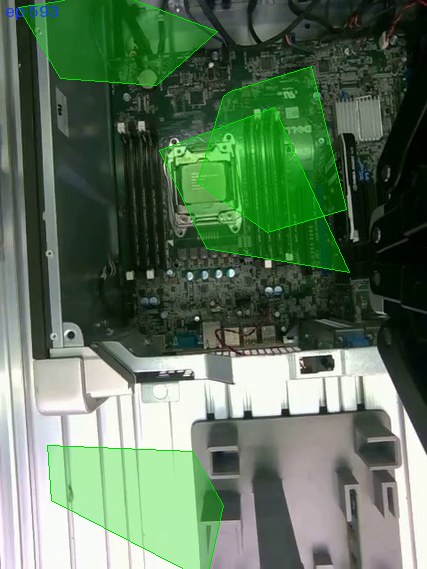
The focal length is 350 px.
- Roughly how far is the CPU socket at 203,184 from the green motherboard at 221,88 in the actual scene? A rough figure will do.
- 0.10 m.
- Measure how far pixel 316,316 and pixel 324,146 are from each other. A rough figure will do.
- 0.17 m.
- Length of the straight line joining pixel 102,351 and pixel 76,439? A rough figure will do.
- 0.22 m.
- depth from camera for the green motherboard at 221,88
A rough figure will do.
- 0.36 m.
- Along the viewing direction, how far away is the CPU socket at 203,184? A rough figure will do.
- 0.35 m.
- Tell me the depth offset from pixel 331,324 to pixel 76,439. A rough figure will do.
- 0.09 m.
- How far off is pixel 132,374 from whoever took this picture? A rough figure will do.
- 0.22 m.
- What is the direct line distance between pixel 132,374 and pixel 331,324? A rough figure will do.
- 0.16 m.
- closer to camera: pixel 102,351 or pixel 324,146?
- Pixel 102,351.
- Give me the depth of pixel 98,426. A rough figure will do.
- 0.38 m.
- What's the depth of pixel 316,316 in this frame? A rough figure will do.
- 0.35 m.
